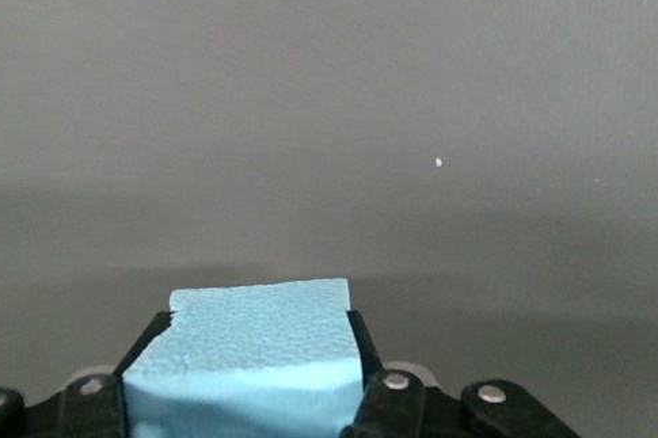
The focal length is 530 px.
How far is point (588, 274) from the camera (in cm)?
24.6
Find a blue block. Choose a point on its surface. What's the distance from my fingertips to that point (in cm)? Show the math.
Where the fingertips would meet: pixel (260, 360), depth ≈ 16.4 cm
Blue block: pixel (244, 392), depth ≈ 11.7 cm
Ahead = object depth - fingertip depth = 11.7 - 16.4 = -4.7 cm
Right of the fingertips ≈ 0.0 cm
Down from the fingertips ≈ -1.1 cm
Straight-line distance = sqrt(ahead^2 + right^2 + down^2) = sqrt((-4.7)^2 + 0.0^2 + (-1.1)^2) = 4.8 cm
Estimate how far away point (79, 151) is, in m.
0.240
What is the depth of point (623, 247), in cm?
24.4
